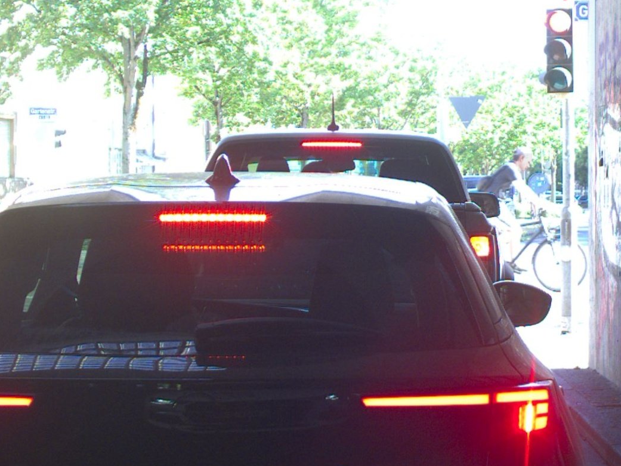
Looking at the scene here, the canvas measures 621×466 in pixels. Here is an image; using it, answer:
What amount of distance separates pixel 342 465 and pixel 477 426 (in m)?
0.37

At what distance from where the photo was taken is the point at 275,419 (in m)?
4.31

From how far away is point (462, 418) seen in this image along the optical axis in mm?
4352

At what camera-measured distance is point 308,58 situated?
6722 centimetres

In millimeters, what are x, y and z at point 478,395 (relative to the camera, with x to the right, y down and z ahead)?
(362, 348, 4404)

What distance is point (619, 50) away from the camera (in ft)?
49.7

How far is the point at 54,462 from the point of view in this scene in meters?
4.39

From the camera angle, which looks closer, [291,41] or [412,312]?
[412,312]

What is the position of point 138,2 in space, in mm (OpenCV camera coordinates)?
(-4614, -6146, 54996)

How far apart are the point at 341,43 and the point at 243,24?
57.1ft

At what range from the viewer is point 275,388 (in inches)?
173

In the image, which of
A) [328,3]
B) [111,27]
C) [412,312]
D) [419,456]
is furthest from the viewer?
[328,3]

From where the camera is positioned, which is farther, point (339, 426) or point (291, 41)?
point (291, 41)

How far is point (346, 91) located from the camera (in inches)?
3073

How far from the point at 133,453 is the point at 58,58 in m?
57.0

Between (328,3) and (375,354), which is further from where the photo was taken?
(328,3)

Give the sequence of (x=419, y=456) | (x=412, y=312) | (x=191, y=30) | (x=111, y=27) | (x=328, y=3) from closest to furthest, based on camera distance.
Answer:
(x=419, y=456)
(x=412, y=312)
(x=111, y=27)
(x=191, y=30)
(x=328, y=3)

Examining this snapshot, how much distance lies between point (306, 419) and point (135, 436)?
36cm

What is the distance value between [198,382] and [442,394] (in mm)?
543

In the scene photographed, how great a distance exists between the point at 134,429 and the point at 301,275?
629 millimetres

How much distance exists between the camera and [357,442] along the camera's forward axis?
4.31 m

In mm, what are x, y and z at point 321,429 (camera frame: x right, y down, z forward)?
(22, 412, 4321)

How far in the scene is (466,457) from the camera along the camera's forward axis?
4326 millimetres
